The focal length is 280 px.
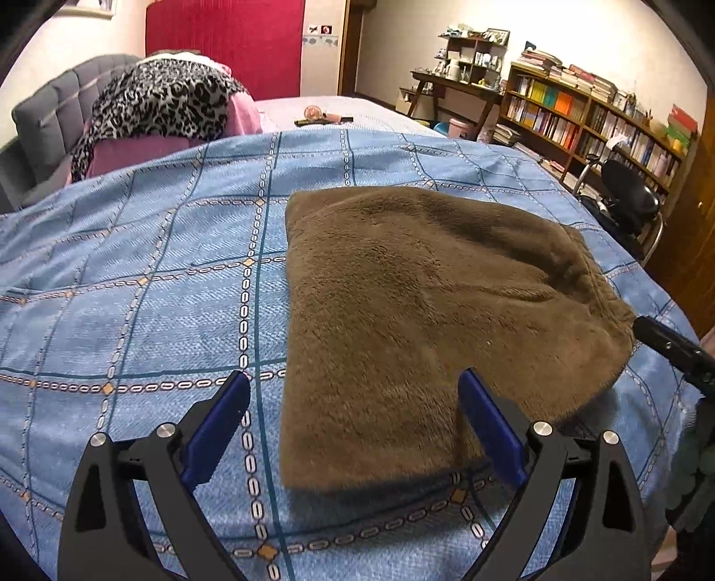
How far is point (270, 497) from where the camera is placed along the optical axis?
13.1 cm

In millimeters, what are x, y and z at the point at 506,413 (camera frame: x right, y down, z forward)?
(53, 41, 78)

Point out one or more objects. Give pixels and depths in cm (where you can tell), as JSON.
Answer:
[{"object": "brown fleece pants", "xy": [424, 322], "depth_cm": 14.7}, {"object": "leopard-print blanket", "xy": [165, 98], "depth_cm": 52.5}, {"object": "bookshelf", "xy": [594, 120]}, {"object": "black chair", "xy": [630, 197]}, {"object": "grey headboard", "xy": [49, 120]}, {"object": "blue checked bedspread", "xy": [133, 277], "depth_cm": 23.5}]

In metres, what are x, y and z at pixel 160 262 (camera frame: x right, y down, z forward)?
(-0.219, -0.037, 0.255)

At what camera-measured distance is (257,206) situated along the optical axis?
13.45 inches

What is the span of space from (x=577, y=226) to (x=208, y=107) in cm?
102.0

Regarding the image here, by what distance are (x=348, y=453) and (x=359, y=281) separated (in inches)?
3.53

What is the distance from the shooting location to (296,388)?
125mm

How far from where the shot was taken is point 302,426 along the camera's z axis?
116mm

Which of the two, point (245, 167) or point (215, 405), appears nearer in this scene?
point (215, 405)

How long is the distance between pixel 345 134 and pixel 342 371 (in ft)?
1.65

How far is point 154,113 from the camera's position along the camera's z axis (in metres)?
0.53

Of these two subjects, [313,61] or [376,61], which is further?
[376,61]

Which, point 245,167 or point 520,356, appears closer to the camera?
point 520,356

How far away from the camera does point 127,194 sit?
1.068 ft

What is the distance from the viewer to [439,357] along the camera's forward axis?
5.29 inches

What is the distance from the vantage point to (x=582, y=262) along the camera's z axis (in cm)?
19.7

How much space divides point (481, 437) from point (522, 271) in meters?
0.16
